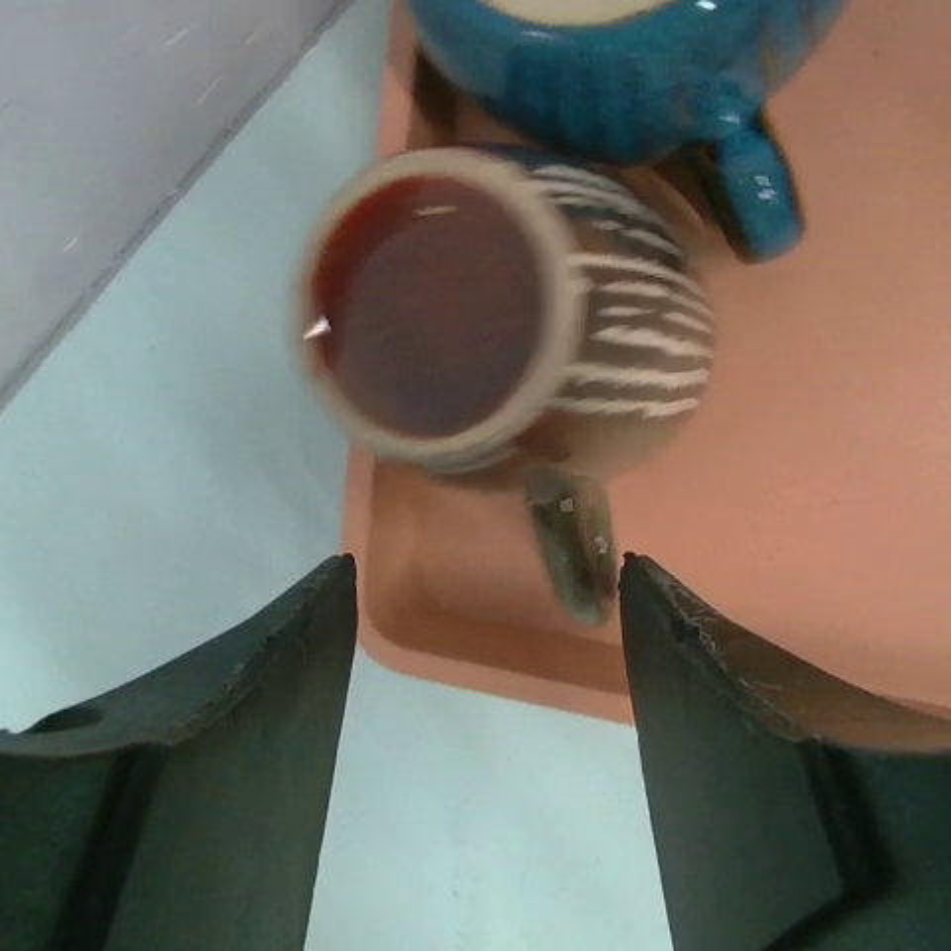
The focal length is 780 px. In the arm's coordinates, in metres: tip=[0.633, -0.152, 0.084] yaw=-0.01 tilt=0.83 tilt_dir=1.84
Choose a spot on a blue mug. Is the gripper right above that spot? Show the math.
Blue mug: at (631, 70)
Where the gripper would land: (537, 530)
Gap right in the image ~ 0.029 m
Gap up in the image ~ 0.082 m
Image right, in the arm's axes = (cos(yaw), sin(yaw)) = (cos(-0.01), sin(-0.01)) = (1.000, -0.010)
Image up, in the arm's axes = (-sin(yaw), cos(yaw)) = (0.010, 1.000)
Move = gap right * image right + gap up * image up = 0.029 * (1.000, -0.010) + 0.082 * (0.010, 1.000) = (0.030, 0.082) m
New position = tip + move = (0.633, -0.152) + (0.030, 0.082) = (0.663, -0.070) m
Distance to move = sqrt(0.030**2 + 0.082**2) = 0.087 m
Lined up (within 0.02 m)? 0.087 >= 0.02, so no
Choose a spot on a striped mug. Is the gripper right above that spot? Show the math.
Striped mug: at (512, 337)
Where the gripper would land: (537, 530)
Gap right in the image ~ 0.020 m, ignoring height (the point only appears left of the landing spot because of the viewpoint)
Gap up in the image ~ 0.039 m
Image right, in the arm's axes = (cos(yaw), sin(yaw)) = (cos(-0.01), sin(-0.01)) = (1.000, -0.010)
Image up, in the arm's axes = (-sin(yaw), cos(yaw)) = (0.010, 1.000)
Move = gap right * image right + gap up * image up = 0.020 * (1.000, -0.010) + 0.039 * (0.010, 1.000) = (0.020, 0.039) m
New position = tip + move = (0.633, -0.152) + (0.020, 0.039) = (0.653, -0.113) m
Distance to move = sqrt(0.020**2 + 0.039**2) = 0.044 m
Lined up (within 0.02 m)? 0.044 >= 0.02, so no
